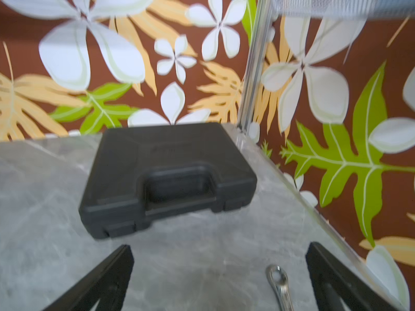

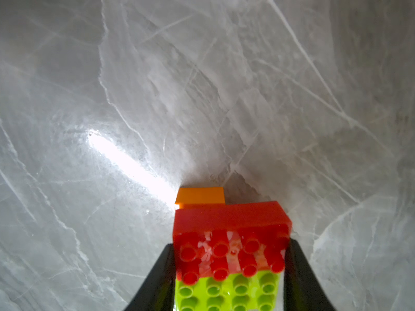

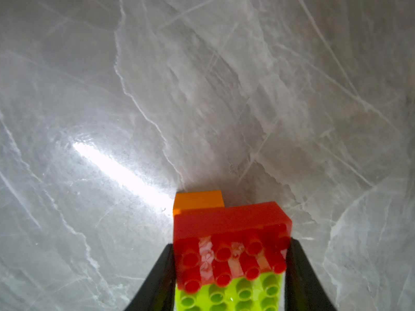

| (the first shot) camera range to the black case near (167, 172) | 253 millimeters |
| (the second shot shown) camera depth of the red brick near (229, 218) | 95 millimeters |
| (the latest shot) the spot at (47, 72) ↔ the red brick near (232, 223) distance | 125 millimeters |
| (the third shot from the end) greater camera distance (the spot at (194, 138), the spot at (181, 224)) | the spot at (194, 138) |
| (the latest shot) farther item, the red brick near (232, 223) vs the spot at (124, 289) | the spot at (124, 289) |
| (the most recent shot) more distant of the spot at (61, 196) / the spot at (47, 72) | the spot at (61, 196) |
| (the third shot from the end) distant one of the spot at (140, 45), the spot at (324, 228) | the spot at (140, 45) |
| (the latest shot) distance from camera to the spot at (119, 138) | 111 millimeters |
